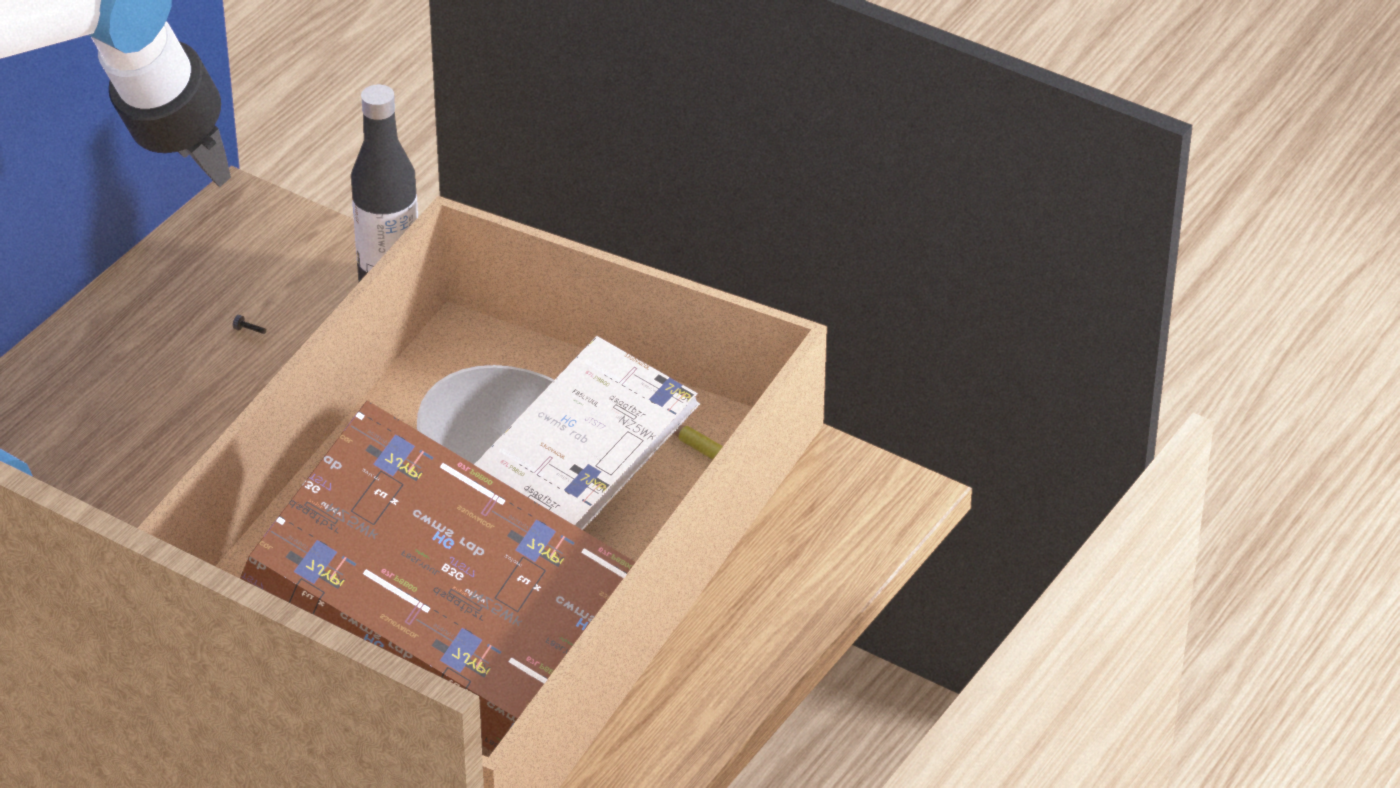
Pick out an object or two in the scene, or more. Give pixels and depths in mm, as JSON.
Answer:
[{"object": "box", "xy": [437, 564], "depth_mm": 3139}, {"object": "book", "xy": [589, 432], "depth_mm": 3298}]

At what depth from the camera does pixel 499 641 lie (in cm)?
311.1

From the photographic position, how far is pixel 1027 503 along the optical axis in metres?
3.882

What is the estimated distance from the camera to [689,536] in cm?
319.7

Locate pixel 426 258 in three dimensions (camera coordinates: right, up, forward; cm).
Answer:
(-25.3, 12.5, 348.4)

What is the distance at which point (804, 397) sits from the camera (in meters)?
3.358

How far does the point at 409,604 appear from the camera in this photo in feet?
10.185

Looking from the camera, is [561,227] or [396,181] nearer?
[396,181]

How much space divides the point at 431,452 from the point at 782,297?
2.571ft

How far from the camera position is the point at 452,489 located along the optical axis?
10.476 ft

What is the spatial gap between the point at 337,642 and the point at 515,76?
4.495 ft

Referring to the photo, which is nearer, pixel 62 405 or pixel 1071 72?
pixel 62 405

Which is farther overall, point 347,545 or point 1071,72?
point 1071,72

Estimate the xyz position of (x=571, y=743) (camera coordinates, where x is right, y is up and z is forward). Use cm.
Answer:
(-10.6, -28.7, 309.5)

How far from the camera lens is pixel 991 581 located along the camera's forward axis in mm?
3984

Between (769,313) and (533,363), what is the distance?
254 millimetres

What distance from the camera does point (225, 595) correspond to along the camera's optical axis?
271.3 cm

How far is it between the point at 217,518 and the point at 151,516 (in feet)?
0.348
